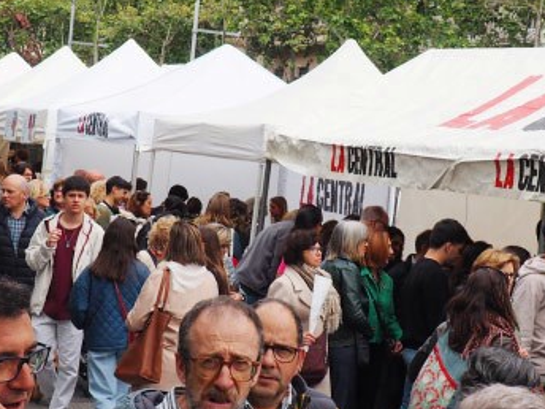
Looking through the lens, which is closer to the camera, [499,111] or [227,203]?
[499,111]

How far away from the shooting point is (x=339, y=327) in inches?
357

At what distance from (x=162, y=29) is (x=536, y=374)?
46.0 meters

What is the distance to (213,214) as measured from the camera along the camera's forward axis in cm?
1286

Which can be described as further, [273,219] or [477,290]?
[273,219]

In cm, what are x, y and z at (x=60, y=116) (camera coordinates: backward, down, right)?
(-1909, -123, -295)

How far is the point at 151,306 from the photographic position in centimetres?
771

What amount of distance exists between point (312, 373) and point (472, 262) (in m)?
2.33

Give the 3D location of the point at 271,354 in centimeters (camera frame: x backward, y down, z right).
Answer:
(-396, 43, 0)

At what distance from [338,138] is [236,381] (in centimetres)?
789

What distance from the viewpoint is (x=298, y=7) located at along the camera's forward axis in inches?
1446

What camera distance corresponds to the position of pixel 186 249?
7.99 metres

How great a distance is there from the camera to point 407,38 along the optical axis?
37.9 m

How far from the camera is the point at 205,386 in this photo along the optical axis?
3.35 m

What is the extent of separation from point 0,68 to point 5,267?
16668mm

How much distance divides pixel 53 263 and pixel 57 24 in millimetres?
47250

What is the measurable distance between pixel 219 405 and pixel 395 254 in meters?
8.20

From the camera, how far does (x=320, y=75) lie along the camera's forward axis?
13592 millimetres

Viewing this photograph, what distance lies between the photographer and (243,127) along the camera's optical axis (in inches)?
512

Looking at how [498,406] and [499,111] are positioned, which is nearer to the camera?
[498,406]

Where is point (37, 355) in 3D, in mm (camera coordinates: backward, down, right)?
(-2738, 303, -471)

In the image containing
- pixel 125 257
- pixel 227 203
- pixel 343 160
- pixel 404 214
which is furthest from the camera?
pixel 404 214

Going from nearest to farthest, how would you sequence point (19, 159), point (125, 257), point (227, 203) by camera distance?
1. point (125, 257)
2. point (227, 203)
3. point (19, 159)
